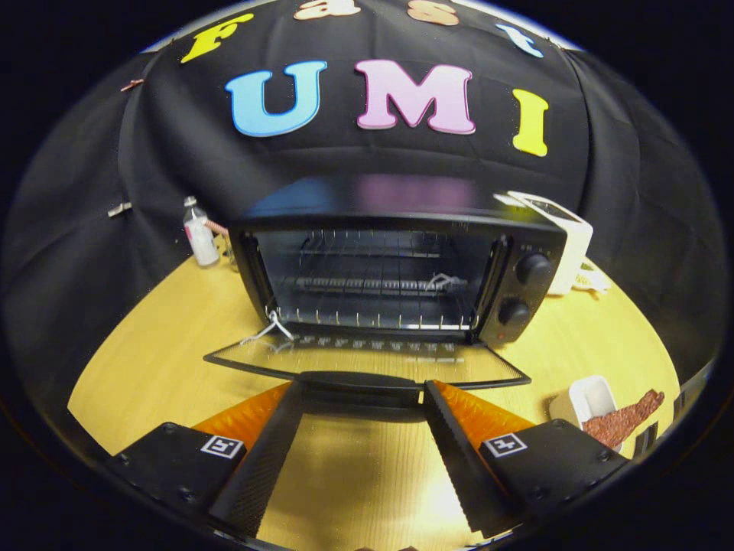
- camera depth of the bench at (170, 367) (centimetres): 27
- camera depth of the point at (458, 440) (centimetres): 7
- the point at (501, 303) depth value (centimetres): 24
